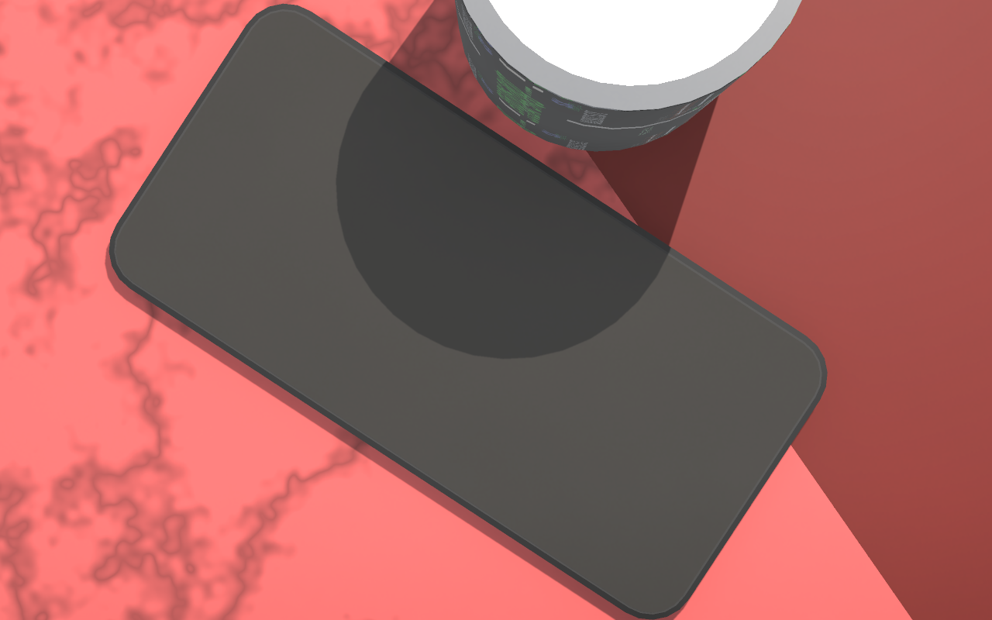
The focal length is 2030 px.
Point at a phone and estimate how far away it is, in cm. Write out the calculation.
Pixel: (467, 311)
Endpoints: (181, 124), (754, 499)
Apparent size = sqrt((754 - 181)^2 + (499 - 124)^2) = 685 px
Physical size: about 15.9 cm
Depth = focal length * physical size / apparent size = 2030 * 15.9 / 685 = 47.1 cm
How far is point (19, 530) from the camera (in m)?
0.479
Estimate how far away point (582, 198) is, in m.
0.469
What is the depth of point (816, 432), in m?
0.478
